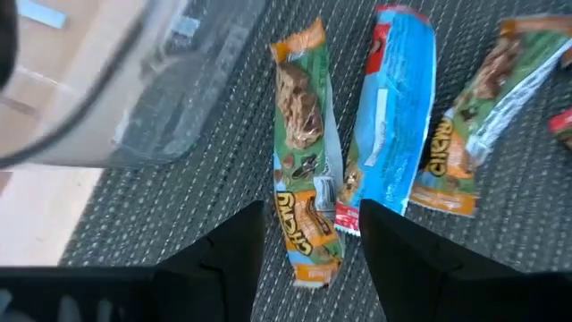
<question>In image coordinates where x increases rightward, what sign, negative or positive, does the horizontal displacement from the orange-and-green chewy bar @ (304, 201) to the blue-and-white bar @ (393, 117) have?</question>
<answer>positive</answer>
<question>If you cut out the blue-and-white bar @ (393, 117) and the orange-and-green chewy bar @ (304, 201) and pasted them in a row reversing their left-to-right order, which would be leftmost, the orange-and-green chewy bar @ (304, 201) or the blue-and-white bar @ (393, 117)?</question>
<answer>the blue-and-white bar</answer>
